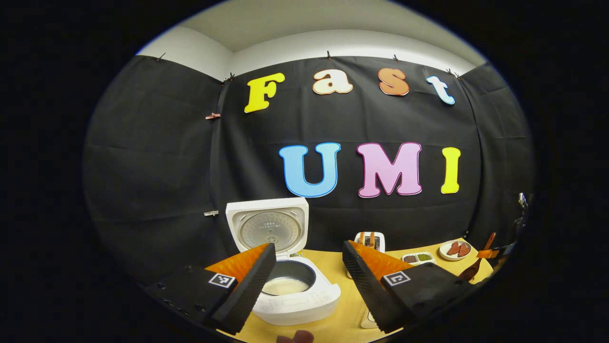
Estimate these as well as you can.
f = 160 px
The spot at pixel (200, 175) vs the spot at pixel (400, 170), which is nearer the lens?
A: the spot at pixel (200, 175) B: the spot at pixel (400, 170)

B

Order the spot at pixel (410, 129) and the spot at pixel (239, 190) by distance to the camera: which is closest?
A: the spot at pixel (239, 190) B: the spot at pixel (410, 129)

B

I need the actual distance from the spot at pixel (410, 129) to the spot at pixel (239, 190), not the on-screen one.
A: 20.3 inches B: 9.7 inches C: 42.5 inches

C

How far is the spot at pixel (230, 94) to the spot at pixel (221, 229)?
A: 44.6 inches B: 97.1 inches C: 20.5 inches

A

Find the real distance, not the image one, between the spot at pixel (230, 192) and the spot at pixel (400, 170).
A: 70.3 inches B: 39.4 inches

B

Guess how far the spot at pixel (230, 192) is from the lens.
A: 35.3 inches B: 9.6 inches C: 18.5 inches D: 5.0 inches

A

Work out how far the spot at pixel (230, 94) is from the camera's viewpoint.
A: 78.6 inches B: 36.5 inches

B

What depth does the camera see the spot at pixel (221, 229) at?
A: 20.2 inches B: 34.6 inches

B

